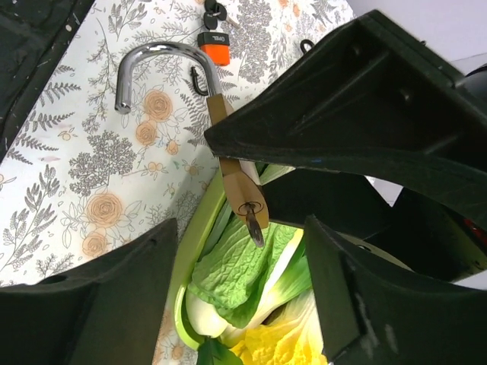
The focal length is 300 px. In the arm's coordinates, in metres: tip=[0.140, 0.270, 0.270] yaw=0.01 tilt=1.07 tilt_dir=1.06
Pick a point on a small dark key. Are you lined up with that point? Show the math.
Small dark key: pixel (210, 20)
Where the gripper would land, going straight down: (241, 224)
Error right in the image ≈ 0.141 m (as if seen from straight overhead; perspective puts the point's pixel left of the landing spot)
Error up in the image ≈ 0.248 m
Image right, in the arm's axes = (cos(yaw), sin(yaw)) = (cos(0.01), sin(0.01)) = (1.000, 0.010)
Image up, in the arm's axes = (-sin(yaw), cos(yaw)) = (-0.010, 1.000)
Move = error right * image right + error up * image up = 0.141 * (1.000, 0.010) + 0.248 * (-0.010, 1.000) = (0.139, 0.249) m
Target = tip + move = (0.140, 0.270) + (0.139, 0.249) = (0.279, 0.519) m
Length of the move = sqrt(0.139^2 + 0.249^2) = 0.285 m
Lined up (within 0.02 m)? 0.285 >= 0.02, so no
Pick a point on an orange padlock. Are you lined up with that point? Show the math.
Orange padlock: pixel (214, 43)
Where the gripper would land, going straight down: (241, 224)
Error right in the image ≈ 0.144 m (as if seen from straight overhead; perspective puts the point's pixel left of the landing spot)
Error up in the image ≈ 0.215 m
Image right, in the arm's axes = (cos(yaw), sin(yaw)) = (cos(0.01), sin(0.01)) = (1.000, 0.010)
Image up, in the arm's axes = (-sin(yaw), cos(yaw)) = (-0.010, 1.000)
Move = error right * image right + error up * image up = 0.144 * (1.000, 0.010) + 0.215 * (-0.010, 1.000) = (0.142, 0.216) m
Target = tip + move = (0.140, 0.270) + (0.142, 0.216) = (0.282, 0.486) m
Length of the move = sqrt(0.142^2 + 0.216^2) = 0.258 m
Lined up (within 0.02 m)? 0.258 >= 0.02, so no
